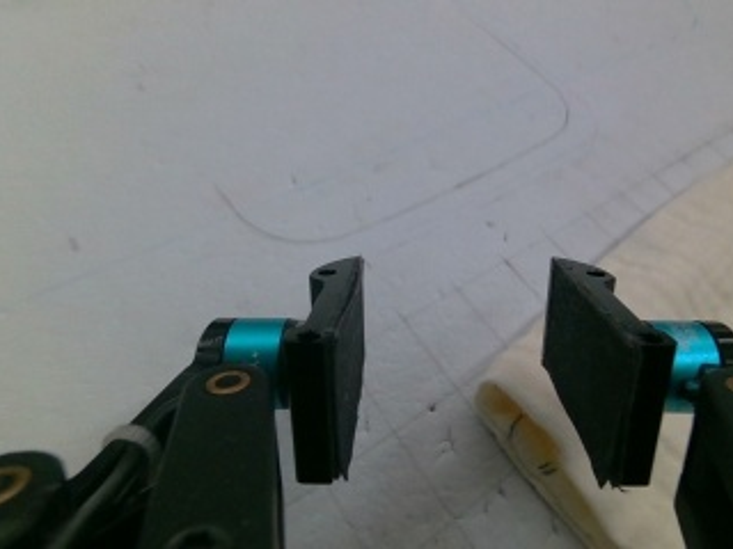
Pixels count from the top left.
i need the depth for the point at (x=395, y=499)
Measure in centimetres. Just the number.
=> 11.3
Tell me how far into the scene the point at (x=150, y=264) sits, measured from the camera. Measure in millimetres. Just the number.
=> 146
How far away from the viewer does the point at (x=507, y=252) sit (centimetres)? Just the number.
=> 15.6
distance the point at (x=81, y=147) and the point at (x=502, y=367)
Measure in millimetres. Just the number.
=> 150
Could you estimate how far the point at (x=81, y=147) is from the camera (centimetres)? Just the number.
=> 16.9
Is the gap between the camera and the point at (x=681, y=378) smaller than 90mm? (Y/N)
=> Y
